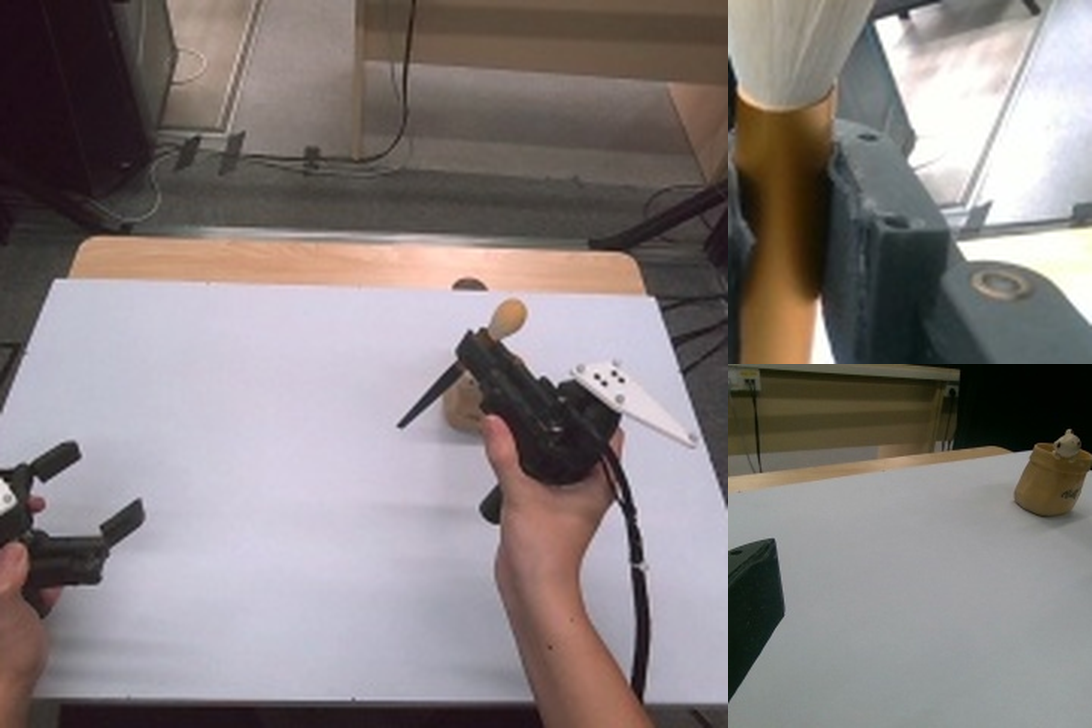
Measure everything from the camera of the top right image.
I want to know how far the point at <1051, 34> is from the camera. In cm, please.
~305.2 centimetres
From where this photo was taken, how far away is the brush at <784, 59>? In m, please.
~0.087 metres
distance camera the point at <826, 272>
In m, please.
~0.104 metres
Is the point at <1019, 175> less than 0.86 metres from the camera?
no
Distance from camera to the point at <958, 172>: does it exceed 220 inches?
no
